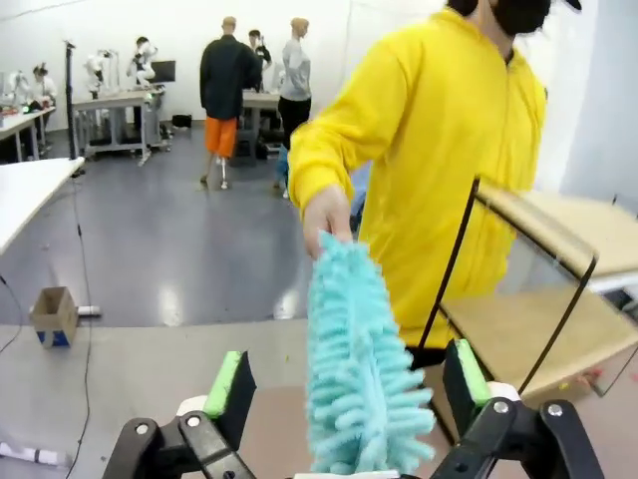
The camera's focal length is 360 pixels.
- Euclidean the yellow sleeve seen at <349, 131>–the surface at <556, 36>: 1.92 m
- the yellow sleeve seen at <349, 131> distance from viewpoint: 0.56 m
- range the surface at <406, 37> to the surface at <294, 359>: 1.55 m
